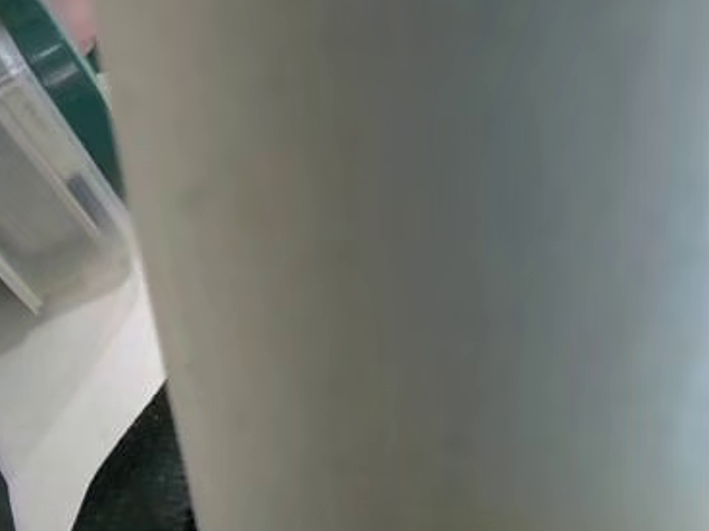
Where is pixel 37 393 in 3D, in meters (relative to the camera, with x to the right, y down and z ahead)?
(-0.360, 0.145, 0.910)

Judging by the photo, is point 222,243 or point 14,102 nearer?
point 222,243

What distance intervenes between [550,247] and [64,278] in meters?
0.99

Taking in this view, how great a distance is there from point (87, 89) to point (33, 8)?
11.7cm

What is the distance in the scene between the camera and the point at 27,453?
2.846ft

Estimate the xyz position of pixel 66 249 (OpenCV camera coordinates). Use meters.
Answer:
(-0.345, -0.020, 0.946)

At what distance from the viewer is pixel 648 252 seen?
52mm

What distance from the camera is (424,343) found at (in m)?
0.06

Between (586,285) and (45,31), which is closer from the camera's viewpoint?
(586,285)

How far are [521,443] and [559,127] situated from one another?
0.02 meters

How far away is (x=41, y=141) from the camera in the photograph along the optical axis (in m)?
0.85

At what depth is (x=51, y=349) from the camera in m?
0.94

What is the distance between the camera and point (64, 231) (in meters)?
0.93

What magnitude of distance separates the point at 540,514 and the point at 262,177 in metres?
0.03

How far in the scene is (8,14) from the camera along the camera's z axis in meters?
0.86

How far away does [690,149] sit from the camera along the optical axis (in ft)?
0.16

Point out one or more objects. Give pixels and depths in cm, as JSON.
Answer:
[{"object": "leg", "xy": [492, 210], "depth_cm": 5.0}]

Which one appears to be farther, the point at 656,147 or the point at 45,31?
the point at 45,31
